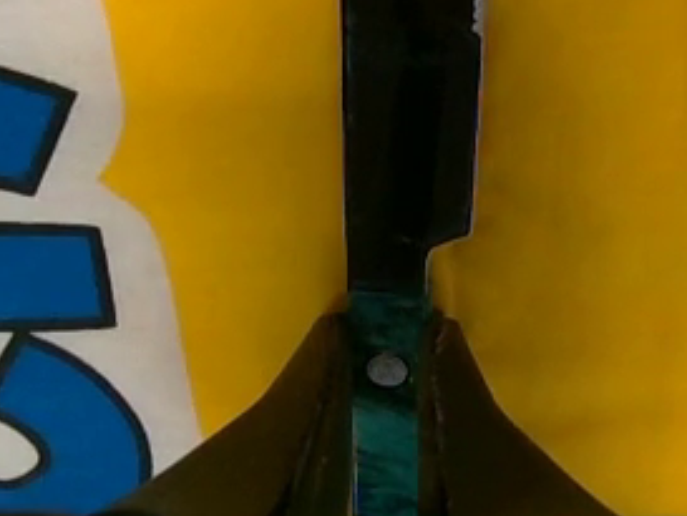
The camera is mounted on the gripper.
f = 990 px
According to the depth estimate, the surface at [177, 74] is 5 in from the camera.
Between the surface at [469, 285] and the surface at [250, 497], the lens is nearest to the surface at [250, 497].
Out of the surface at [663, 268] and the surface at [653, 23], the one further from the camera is the surface at [663, 268].
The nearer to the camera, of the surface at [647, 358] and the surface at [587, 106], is the surface at [587, 106].
